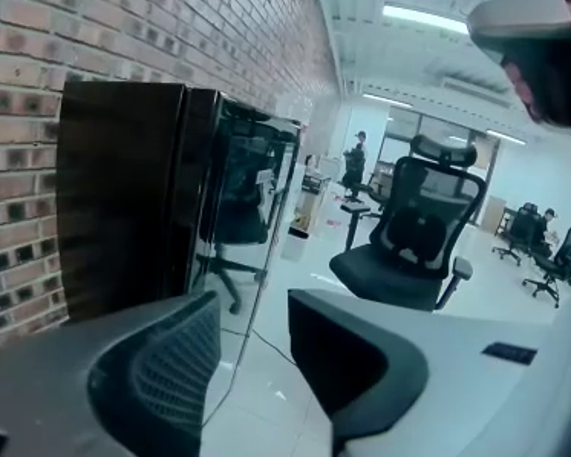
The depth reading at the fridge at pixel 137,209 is 270 millimetres.
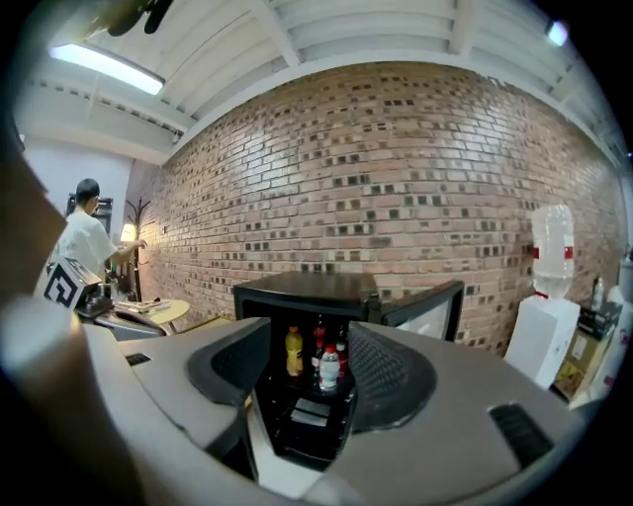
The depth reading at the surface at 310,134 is 750 millimetres.
